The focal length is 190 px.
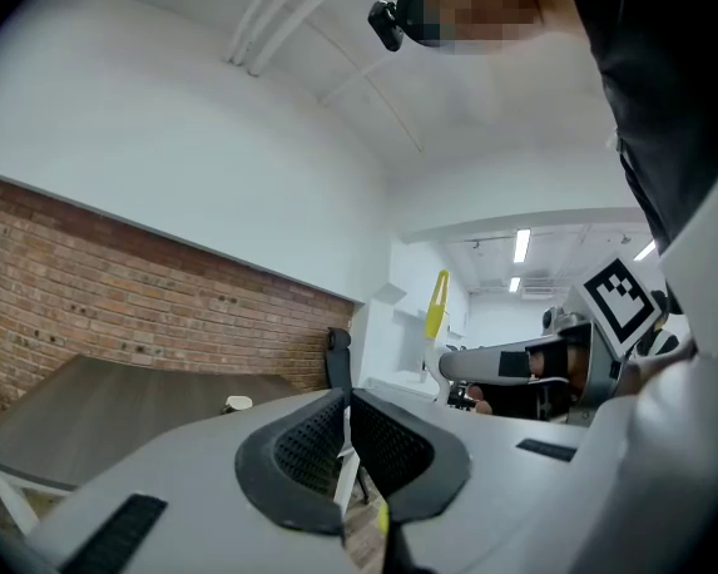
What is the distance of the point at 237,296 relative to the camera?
984 millimetres

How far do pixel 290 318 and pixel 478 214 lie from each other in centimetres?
165.4

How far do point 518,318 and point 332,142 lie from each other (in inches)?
248.21

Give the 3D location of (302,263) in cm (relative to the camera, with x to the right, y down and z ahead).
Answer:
(-37.0, -15.5, 120.3)

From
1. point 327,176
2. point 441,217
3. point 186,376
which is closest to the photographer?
point 186,376

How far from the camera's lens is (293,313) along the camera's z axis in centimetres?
128.8

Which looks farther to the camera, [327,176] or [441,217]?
[441,217]

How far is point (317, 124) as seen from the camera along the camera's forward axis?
1310 millimetres

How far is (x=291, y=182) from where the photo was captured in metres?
1.135

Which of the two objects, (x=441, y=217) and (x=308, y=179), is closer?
(x=308, y=179)

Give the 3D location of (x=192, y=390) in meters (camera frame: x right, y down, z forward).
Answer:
(-0.714, 0.444, 0.571)

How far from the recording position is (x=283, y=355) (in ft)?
3.942

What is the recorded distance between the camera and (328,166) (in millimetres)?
1407

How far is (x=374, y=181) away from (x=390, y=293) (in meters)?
1.237

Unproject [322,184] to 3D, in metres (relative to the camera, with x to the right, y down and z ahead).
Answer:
(-0.272, -0.796, 1.350)

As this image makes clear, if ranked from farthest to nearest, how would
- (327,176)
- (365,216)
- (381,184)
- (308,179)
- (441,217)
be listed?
1. (381,184)
2. (365,216)
3. (441,217)
4. (327,176)
5. (308,179)

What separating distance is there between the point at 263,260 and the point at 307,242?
1.137ft

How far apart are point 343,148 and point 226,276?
1.531 meters

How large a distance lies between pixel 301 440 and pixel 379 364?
1.827 m

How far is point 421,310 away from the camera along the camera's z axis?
2723 mm

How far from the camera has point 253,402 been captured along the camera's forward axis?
2.197 feet

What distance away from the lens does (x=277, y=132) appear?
3.381 feet
